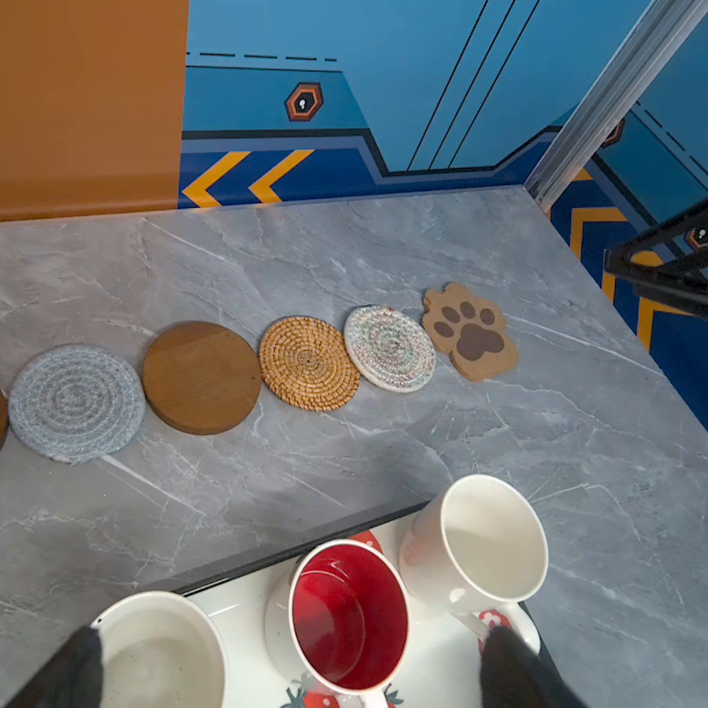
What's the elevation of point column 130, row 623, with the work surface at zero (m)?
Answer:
0.098 m
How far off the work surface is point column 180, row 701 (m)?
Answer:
0.092 m
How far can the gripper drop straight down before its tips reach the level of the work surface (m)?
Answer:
0.311 m
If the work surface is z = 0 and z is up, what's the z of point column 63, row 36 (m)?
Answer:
0.162 m
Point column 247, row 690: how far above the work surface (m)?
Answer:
0.000 m
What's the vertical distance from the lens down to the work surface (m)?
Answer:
0.414 m
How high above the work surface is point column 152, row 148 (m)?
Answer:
0.059 m
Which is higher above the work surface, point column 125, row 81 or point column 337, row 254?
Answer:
point column 125, row 81
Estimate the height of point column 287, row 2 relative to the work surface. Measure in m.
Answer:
0.201 m
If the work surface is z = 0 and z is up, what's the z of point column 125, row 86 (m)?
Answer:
0.122 m
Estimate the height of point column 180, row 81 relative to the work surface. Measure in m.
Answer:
0.128 m
